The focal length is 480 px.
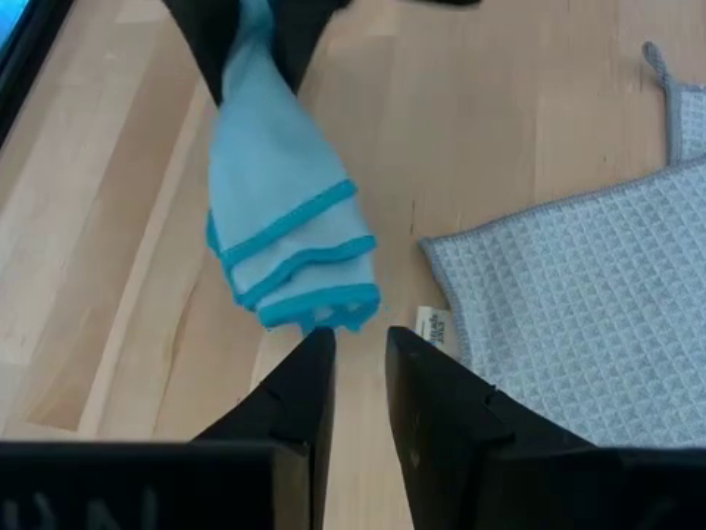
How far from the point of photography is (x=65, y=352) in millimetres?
268

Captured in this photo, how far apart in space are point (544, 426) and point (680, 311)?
0.215m

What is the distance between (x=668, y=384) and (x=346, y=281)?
15.9cm

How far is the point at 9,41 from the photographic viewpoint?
1.170ft

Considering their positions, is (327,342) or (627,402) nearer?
(327,342)

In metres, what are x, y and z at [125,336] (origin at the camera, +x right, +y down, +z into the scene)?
(-0.133, 0.042, 0.268)

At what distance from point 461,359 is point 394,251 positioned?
69 mm

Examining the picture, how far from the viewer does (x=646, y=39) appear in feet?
1.001

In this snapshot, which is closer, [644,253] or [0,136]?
[644,253]

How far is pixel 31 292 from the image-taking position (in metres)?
0.287

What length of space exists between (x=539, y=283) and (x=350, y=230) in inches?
4.65

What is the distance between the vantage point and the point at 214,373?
0.832 feet

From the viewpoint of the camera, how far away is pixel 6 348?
0.274m

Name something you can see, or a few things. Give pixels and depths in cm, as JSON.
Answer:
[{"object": "white tag", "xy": [433, 324], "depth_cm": 24.8}]

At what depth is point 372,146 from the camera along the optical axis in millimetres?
297

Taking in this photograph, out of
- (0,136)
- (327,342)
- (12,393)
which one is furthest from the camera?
(0,136)

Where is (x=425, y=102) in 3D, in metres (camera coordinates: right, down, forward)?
(0.045, -0.103, 0.306)

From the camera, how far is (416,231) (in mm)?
272
